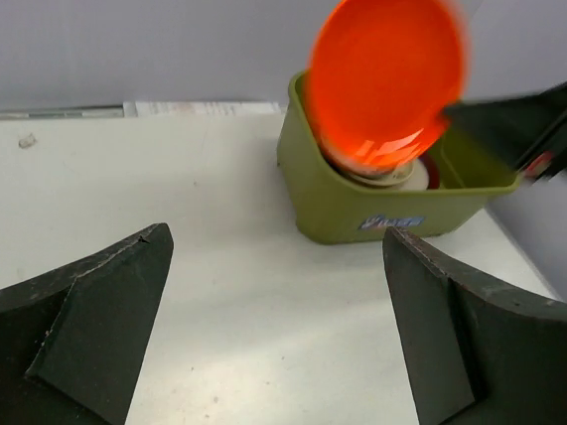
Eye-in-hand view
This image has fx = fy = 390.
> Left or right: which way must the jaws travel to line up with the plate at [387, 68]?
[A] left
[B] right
B
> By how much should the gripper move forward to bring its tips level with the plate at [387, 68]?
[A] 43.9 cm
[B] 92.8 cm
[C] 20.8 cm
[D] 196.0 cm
C
